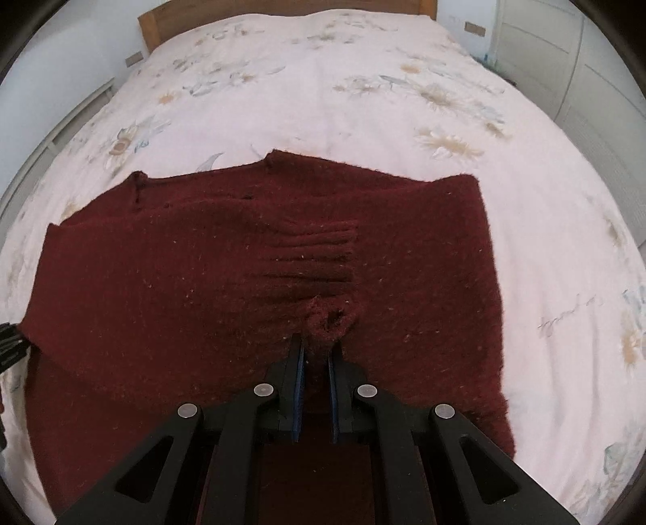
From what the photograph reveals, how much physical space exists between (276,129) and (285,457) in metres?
0.31

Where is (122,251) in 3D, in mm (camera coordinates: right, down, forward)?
(-167, -21, 164)

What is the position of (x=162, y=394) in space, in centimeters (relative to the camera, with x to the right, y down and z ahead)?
(-9.6, 7.3, 12.0)

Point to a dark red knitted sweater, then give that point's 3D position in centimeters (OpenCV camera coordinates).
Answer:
(169,275), at (-10.5, -0.1, 15.4)

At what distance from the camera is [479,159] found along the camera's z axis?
223mm

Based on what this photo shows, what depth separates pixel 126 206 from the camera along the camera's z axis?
197 millimetres

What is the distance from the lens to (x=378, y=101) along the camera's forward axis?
0.29 meters

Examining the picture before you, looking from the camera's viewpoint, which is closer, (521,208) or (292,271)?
(292,271)

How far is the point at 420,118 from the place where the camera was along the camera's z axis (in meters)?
0.26

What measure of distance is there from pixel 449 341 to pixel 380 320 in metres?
0.04

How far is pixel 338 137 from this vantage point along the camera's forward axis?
24.2cm

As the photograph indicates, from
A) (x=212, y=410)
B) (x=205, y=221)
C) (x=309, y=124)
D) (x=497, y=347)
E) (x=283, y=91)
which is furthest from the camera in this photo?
(x=283, y=91)

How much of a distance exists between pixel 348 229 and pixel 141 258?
16.1 cm

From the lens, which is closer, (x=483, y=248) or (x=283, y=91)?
(x=483, y=248)

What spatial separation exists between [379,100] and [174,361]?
390mm

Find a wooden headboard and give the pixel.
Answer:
[282, 10]

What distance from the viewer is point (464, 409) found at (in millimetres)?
105

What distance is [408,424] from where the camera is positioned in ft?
0.20

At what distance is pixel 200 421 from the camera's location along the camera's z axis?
0.06 metres
